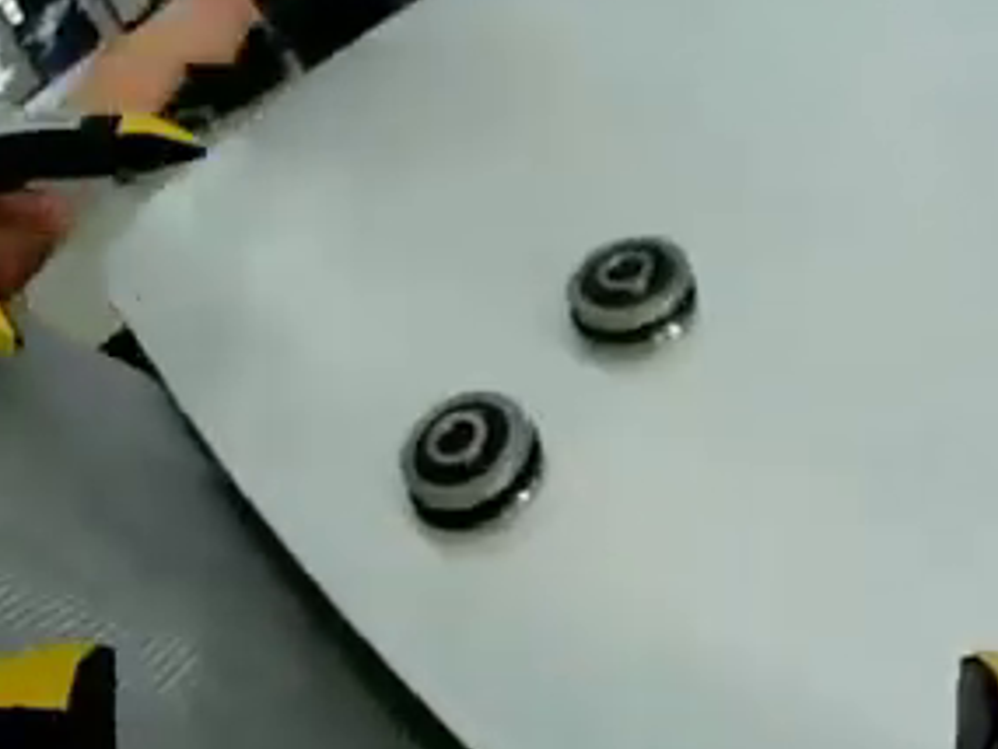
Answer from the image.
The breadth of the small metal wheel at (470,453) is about 4.4cm.
